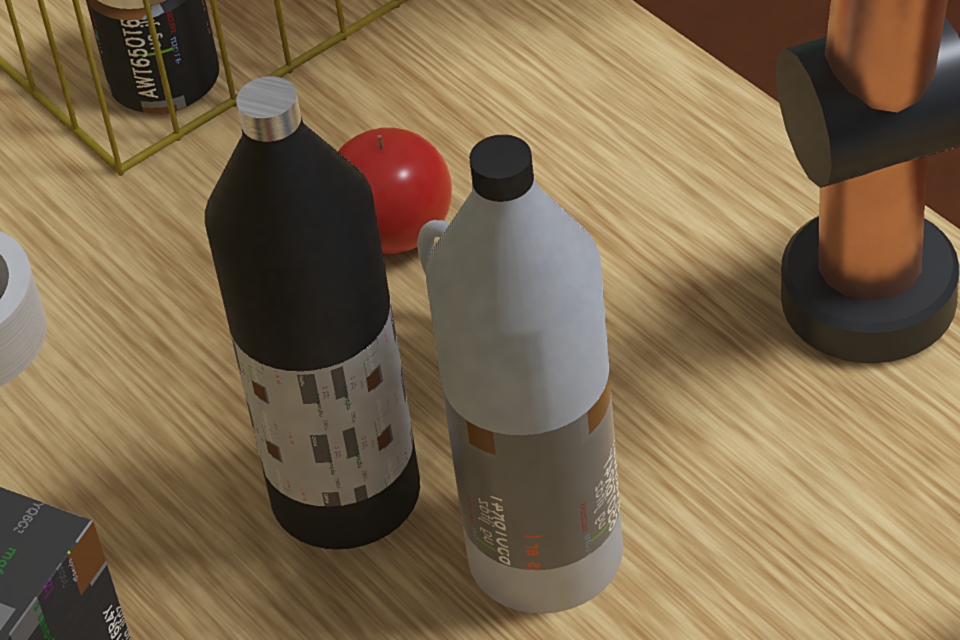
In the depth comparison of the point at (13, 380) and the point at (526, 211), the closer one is the point at (526, 211).
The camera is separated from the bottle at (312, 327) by 1.36 m.
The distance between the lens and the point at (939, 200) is 2.73 m.
